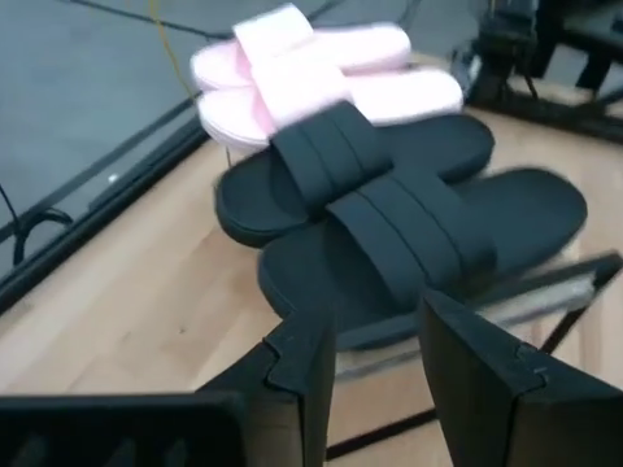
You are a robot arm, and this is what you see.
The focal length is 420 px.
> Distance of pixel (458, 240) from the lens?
About 24.1 cm
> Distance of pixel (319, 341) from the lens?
About 7.5 cm
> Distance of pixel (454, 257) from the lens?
About 23.8 cm
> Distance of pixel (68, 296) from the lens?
About 45.4 cm
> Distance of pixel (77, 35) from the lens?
About 289.4 cm
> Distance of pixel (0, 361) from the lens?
About 40.6 cm
